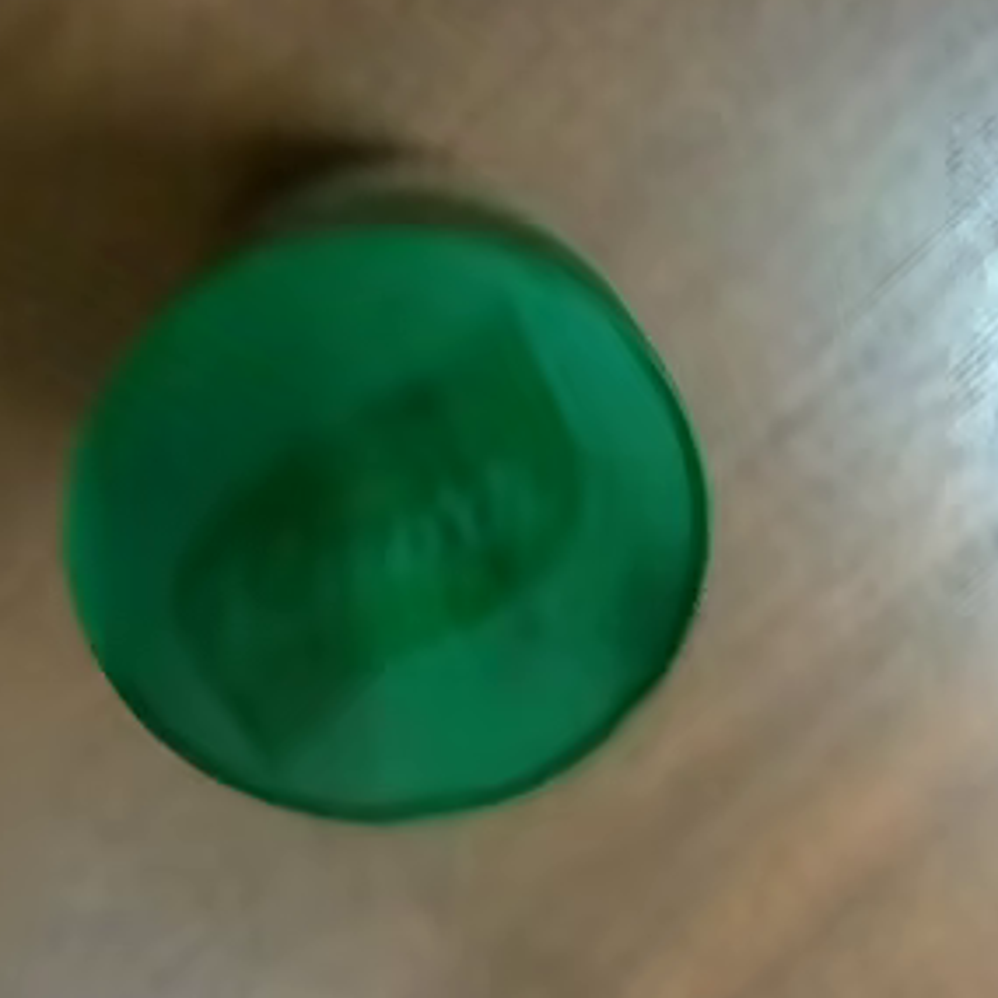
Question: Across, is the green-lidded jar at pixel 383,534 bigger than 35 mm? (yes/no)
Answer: Yes.

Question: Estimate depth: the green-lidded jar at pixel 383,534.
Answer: Roughly 114 mm.

